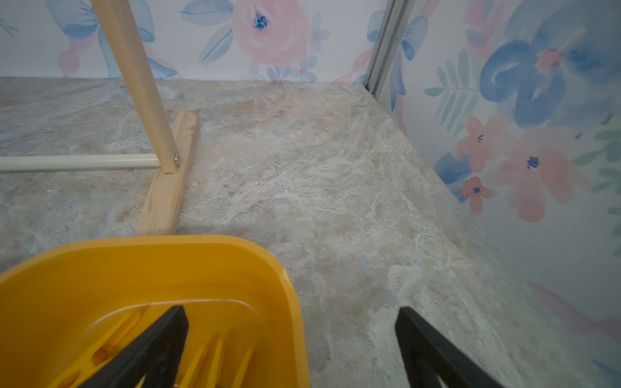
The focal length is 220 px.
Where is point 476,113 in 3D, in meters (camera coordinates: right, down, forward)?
(0.241, -0.100, 0.290)

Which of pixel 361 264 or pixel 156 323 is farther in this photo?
pixel 361 264

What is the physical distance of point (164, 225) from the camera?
0.20 m

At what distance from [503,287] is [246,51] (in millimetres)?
507

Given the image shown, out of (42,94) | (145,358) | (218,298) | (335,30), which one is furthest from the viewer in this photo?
(335,30)

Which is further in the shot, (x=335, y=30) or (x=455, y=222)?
(x=335, y=30)

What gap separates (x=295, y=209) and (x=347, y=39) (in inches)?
15.24

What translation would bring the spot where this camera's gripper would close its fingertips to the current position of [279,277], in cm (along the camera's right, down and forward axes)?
(-1.1, -0.6, 3.0)

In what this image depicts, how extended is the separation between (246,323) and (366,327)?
0.309 feet

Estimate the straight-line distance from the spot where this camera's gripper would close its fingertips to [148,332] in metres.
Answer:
0.06

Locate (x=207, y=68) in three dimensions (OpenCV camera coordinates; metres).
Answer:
(-0.176, -0.232, 0.431)

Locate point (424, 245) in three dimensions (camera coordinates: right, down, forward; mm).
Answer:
(140, 53, 239)

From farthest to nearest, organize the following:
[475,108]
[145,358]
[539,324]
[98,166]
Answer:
1. [475,108]
2. [98,166]
3. [539,324]
4. [145,358]

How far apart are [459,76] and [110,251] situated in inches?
17.03

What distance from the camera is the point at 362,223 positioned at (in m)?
0.24

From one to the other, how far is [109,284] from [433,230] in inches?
12.04

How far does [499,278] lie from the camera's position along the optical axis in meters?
0.22

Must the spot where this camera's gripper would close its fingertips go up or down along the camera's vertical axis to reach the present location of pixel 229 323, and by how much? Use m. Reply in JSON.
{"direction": "down", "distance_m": 0.040}

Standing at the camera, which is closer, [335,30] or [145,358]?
[145,358]

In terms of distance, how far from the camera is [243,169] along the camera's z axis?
27.2 cm

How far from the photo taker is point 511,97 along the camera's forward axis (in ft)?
0.83

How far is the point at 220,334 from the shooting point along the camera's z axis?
0.519 feet

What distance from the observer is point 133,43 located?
0.538ft

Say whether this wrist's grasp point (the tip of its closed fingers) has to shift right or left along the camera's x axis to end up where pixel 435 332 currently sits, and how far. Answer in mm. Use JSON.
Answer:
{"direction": "right", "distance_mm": 48}

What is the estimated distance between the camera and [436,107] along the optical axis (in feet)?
1.15

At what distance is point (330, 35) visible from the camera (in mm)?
435

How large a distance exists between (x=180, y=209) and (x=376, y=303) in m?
0.21
